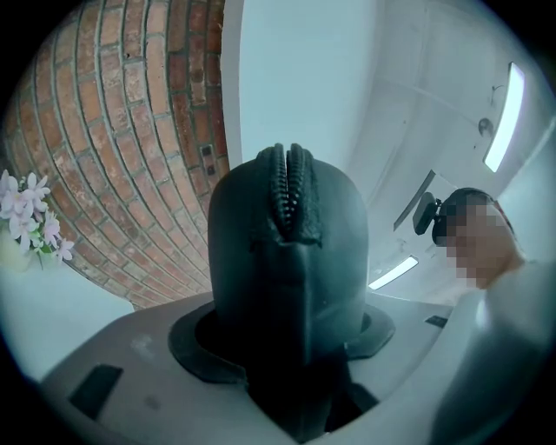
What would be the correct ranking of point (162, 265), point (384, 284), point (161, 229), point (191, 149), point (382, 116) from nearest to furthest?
point (191, 149), point (161, 229), point (162, 265), point (382, 116), point (384, 284)

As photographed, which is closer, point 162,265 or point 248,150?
point 248,150

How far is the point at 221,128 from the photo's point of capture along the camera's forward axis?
0.379 metres

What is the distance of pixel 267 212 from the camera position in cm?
7.7

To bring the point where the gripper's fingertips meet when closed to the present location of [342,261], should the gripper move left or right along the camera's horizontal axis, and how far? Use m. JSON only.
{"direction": "right", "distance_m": 0.029}

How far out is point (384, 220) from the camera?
1.714 m

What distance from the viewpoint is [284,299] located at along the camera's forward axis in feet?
0.215

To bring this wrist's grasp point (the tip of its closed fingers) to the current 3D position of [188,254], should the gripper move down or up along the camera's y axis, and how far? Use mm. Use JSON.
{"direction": "down", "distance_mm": 100}

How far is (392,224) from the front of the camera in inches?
65.06

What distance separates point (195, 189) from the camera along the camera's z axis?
43.4cm

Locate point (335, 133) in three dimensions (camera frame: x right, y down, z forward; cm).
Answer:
(39.1, -63.1, 79.5)

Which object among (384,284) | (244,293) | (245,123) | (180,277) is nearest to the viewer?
(244,293)

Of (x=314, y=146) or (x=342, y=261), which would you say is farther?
(x=314, y=146)

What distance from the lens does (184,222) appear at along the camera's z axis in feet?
1.492

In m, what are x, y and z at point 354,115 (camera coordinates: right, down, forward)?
(0.643, -0.941, 0.880)

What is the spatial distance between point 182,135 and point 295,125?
415 mm

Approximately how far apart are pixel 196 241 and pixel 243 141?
47.8 cm

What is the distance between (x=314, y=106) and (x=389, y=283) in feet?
10.068

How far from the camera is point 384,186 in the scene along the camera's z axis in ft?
4.887

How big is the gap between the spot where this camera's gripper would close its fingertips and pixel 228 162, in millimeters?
466

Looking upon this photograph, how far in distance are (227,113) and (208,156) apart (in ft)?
0.546

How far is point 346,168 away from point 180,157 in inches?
72.89

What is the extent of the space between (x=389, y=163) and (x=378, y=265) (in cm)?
183.1

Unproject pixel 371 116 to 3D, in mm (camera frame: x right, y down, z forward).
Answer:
(1055, -1236, 1102)

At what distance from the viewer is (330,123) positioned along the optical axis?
66.5cm

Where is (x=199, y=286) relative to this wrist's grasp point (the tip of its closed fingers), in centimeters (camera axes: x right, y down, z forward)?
(-51.9, 35.3, 58.9)

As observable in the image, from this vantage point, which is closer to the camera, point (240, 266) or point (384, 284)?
point (240, 266)
